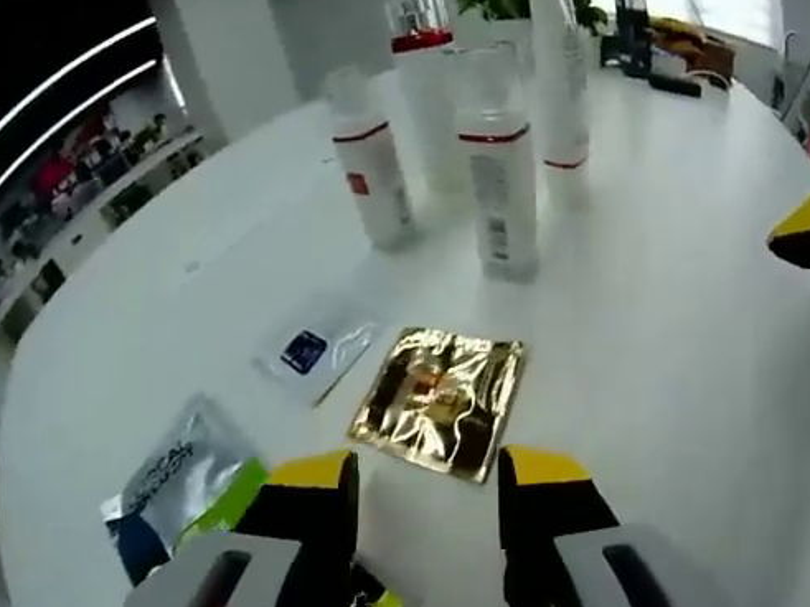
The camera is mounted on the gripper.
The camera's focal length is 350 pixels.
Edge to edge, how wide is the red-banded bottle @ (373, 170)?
Roughly 1.3 inches
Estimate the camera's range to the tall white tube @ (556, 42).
Roughly 6.0 inches
